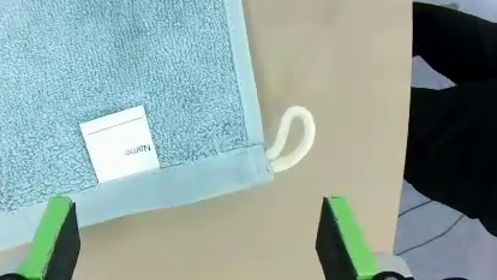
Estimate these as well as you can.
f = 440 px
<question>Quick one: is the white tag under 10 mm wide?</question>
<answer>no</answer>
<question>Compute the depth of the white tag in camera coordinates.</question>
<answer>It's roughly 209 mm from the lens.</answer>
